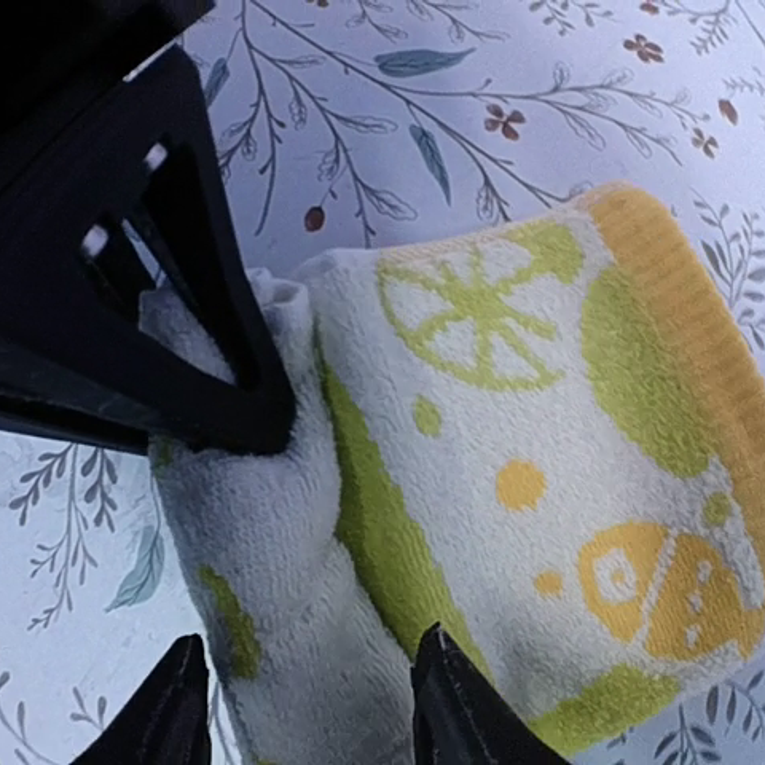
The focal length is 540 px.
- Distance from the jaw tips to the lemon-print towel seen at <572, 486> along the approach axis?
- ~1.1 in
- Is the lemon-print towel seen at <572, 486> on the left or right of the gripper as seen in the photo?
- right
